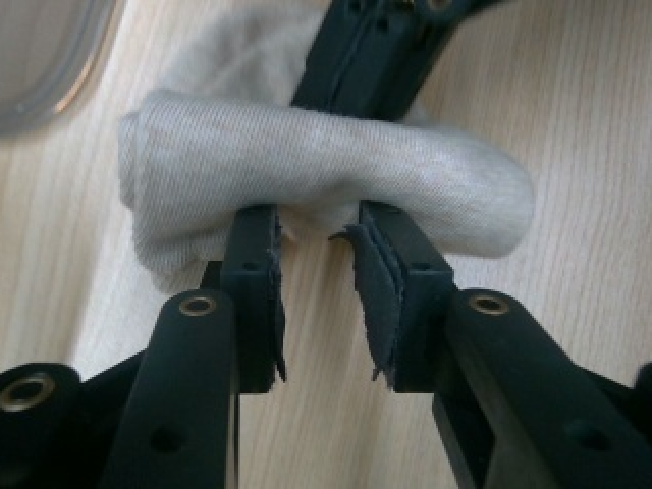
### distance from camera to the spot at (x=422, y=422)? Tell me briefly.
The spot at (x=422, y=422) sits 4.9 inches from the camera.

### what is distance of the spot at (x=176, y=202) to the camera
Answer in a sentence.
The z-distance from the camera to the spot at (x=176, y=202) is 3.3 inches.

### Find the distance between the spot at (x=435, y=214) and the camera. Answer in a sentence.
Relative to the camera, the spot at (x=435, y=214) sits at a depth of 3.5 inches.

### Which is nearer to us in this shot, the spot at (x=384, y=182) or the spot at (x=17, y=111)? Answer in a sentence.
For the spot at (x=384, y=182) versus the spot at (x=17, y=111), closer to the camera is the spot at (x=384, y=182).

